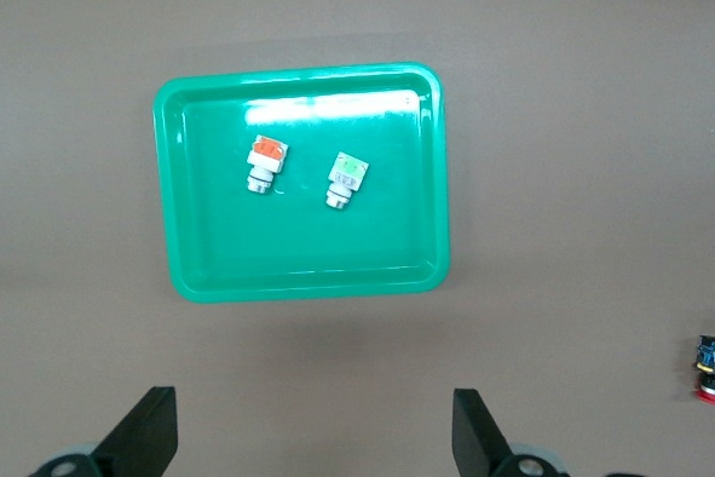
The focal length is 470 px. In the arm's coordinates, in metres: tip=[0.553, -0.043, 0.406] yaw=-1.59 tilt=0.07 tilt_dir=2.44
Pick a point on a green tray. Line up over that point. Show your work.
Green tray: at (179, 194)
Where the gripper would land: (352, 225)
Offset right in the image: about -0.204 m
Offset up in the image: about 0.044 m
Image right, in the arm's axes = (cos(yaw), sin(yaw)) = (cos(-1.59), sin(-1.59)) = (-0.019, -1.000)
Image up, in the arm's axes = (-sin(yaw), cos(yaw)) = (1.000, -0.019)
Move = offset right * image right + offset up * image up = -0.204 * (-0.019, -1.000) + 0.044 * (1.000, -0.019) = (0.048, 0.203) m
Target = tip + move = (0.553, -0.043) + (0.048, 0.203) = (0.601, 0.160) m
Distance to move = sqrt(0.048^2 + 0.203^2) = 0.209 m
Lined up already (within 0.02 m)? 0.209 >= 0.02, so no
